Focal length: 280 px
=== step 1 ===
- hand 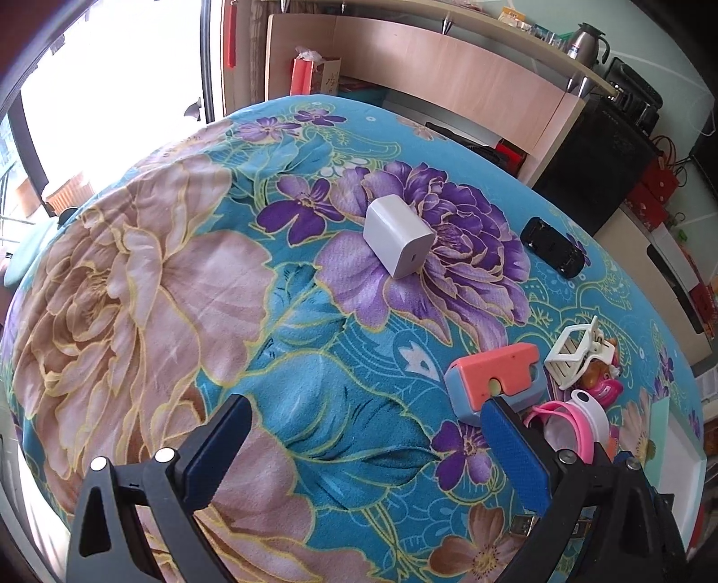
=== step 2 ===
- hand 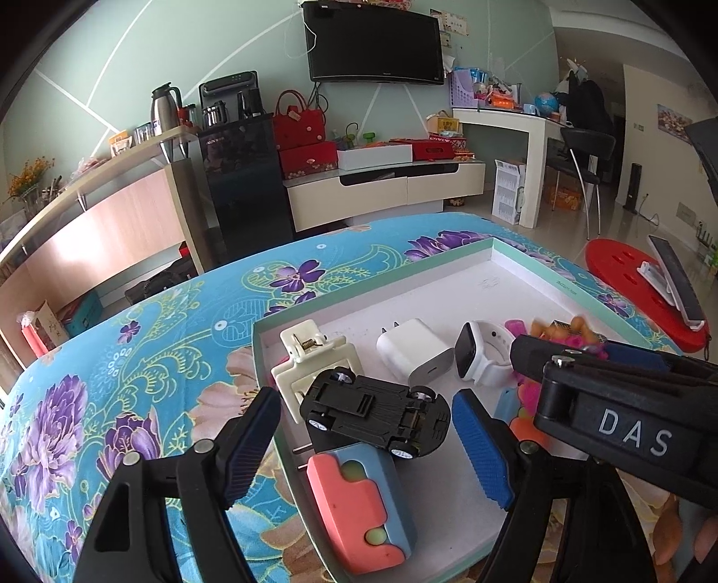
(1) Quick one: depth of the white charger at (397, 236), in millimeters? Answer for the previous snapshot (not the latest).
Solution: 161 millimeters
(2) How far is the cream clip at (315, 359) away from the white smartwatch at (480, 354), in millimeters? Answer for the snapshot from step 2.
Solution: 107 millimeters
